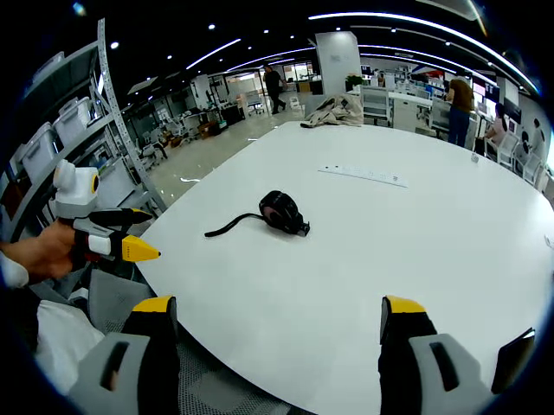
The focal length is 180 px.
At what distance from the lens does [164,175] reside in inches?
121.12

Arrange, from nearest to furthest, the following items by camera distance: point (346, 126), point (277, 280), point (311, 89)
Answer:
point (277, 280) < point (346, 126) < point (311, 89)

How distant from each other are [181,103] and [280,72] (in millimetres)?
3579

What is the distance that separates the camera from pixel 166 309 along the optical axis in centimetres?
8.0

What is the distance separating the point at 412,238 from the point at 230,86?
629.8 centimetres

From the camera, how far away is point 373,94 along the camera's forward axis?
2234 millimetres

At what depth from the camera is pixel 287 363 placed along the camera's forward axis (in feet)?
0.689

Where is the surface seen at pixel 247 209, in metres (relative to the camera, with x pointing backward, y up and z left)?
(-0.503, 0.010, 0.092)

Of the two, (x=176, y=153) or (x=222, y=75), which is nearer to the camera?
(x=176, y=153)

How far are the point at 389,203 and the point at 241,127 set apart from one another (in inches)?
182.43

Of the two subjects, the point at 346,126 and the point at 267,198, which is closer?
the point at 267,198

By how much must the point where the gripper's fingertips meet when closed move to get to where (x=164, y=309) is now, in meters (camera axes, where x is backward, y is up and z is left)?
(0.046, 0.007, 0.070)

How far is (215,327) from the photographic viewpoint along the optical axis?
0.889 ft

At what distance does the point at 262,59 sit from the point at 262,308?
23.052ft

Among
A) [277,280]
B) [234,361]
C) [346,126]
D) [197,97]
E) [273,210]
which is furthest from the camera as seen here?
[197,97]

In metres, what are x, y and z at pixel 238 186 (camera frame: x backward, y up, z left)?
(-0.608, 0.092, 0.142)

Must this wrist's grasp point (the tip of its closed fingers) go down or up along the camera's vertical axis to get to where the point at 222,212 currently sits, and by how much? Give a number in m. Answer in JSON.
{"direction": "up", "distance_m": 0.065}

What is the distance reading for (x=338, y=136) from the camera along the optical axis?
80.1 cm

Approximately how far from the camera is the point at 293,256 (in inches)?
14.25

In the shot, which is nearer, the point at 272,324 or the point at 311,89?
the point at 272,324

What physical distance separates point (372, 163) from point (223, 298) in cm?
60.2

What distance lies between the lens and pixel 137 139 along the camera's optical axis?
12.714 ft

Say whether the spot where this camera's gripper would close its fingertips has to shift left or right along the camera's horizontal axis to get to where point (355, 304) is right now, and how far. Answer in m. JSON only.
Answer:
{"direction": "right", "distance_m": 0.122}

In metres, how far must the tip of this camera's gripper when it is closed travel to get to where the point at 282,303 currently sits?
0.192

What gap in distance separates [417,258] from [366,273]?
122mm

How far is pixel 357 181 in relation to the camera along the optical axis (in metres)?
0.508

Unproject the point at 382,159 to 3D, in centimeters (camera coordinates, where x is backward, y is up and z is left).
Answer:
(-58.1, 19.8, -37.5)
